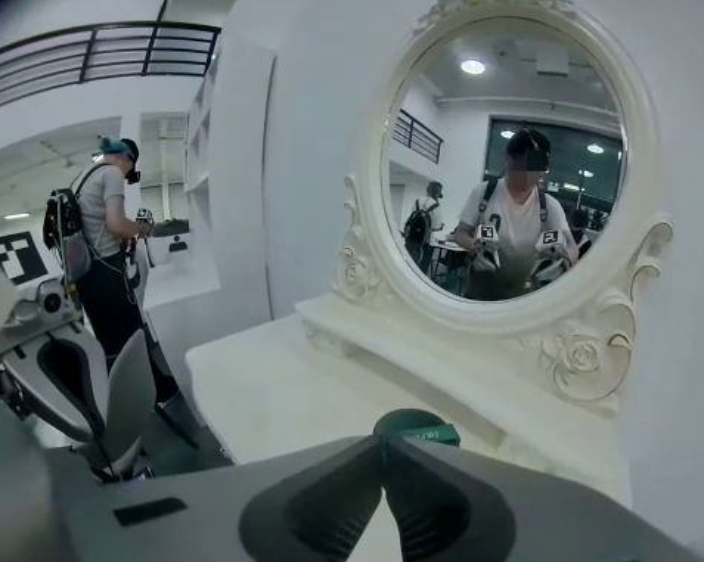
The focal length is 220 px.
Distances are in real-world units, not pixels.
distance from the spot at pixel (564,278) to the spot at pixel (483,319)? Roughly is fine.
I get 15 centimeters.

Estimate the distance that separates the spot at pixel (470,126) and the spot at pixel (425,342). Roughly is fine.
Somewhere around 43 centimeters.

Is the camera more than 17 centimeters away from the spot at pixel (501,363)?
yep

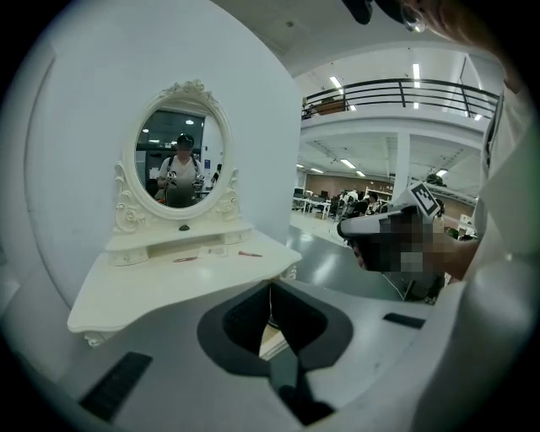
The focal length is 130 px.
distance from the spot at pixel (275,292) to the spot at pixel (207,164)? Roughly is fine.
I get 72 centimeters.

Estimate the distance that separates the spot at pixel (297,105) and the spot at pixel (358,155). Roughly is fine.
Somewhere around 407 centimeters.

Is the camera more than 20 centimeters away from the spot at pixel (275,292)?
nope

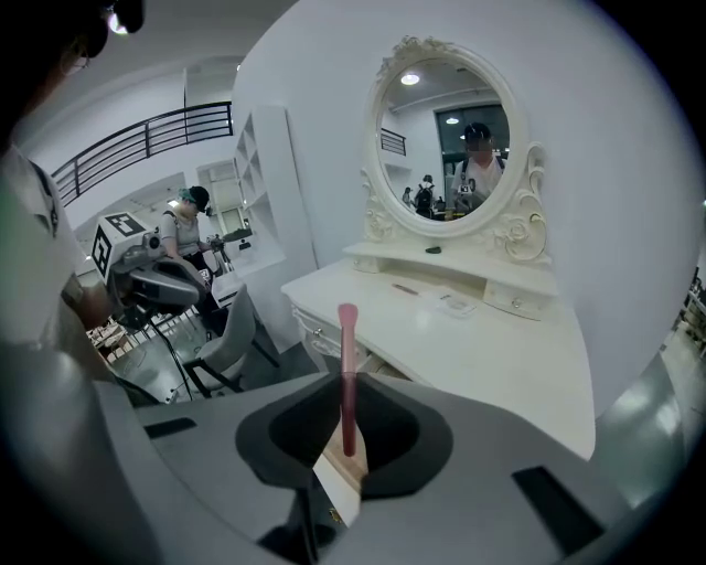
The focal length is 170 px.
distance from the spot at pixel (250,362) to the spot at pixel (348,190)? Roughly is fine.
I get 153 centimeters.

Estimate the distance that separates the spot at pixel (263,319) and the spot at pixel (286,151). Roughly is fine.
Somewhere around 125 centimeters.

Is the camera more than 140 centimeters away from the spot at pixel (348,190)?
nope

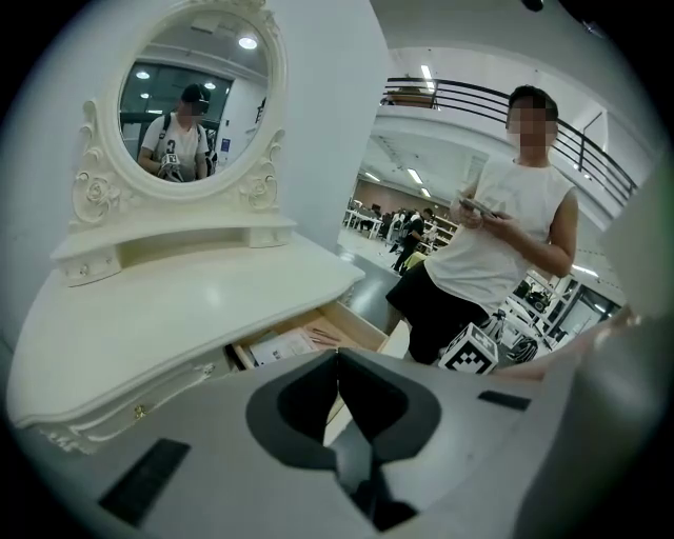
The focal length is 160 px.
distance from the spot at pixel (310,299) to the spot at pixel (204,340)? Roughly is fine.
I get 23 centimeters.

Estimate the distance that separates the spot at pixel (244,345) and the spot at pixel (370,340). Roughly is fine.
Somewhere around 34 centimeters.

Is the camera more than 60 centimeters away from the spot at pixel (310,299)?
nope

